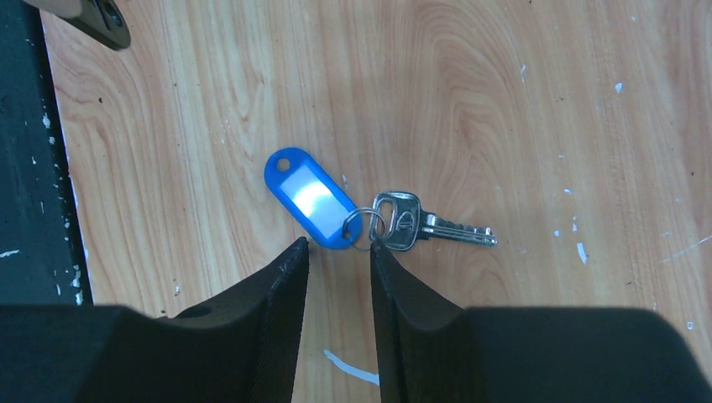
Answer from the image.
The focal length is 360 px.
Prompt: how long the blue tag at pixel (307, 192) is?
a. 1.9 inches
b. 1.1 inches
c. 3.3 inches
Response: a

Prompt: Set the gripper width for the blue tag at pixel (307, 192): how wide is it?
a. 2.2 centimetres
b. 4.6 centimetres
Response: a

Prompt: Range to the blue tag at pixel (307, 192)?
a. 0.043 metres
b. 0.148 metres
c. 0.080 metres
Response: b

